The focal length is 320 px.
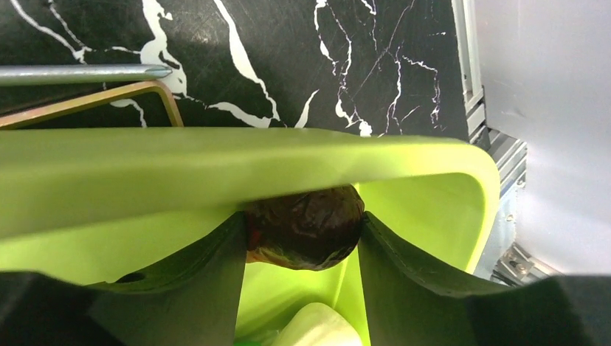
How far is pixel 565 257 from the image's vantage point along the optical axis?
1.423 ft

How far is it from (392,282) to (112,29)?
0.111 meters

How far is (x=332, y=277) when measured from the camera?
0.710ft

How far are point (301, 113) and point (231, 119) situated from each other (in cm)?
3.5

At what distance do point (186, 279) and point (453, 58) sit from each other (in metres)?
0.200

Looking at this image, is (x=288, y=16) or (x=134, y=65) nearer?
(x=134, y=65)

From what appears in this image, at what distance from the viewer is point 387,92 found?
0.179 metres

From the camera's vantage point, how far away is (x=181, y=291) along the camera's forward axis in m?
0.068

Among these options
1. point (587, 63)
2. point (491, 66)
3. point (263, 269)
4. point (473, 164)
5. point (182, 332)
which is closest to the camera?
point (182, 332)

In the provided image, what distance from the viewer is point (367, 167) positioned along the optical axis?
7.9cm

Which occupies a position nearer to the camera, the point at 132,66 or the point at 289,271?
the point at 132,66

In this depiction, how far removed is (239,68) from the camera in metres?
0.125

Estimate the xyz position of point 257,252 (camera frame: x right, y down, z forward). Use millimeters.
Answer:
(-21, 35, 139)

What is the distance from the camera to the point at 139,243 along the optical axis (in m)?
0.130

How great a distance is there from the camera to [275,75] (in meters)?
0.135

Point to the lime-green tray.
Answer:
(141,165)

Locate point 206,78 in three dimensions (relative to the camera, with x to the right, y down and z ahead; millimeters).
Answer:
(-37, -35, 119)

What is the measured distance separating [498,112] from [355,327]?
25.1 centimetres
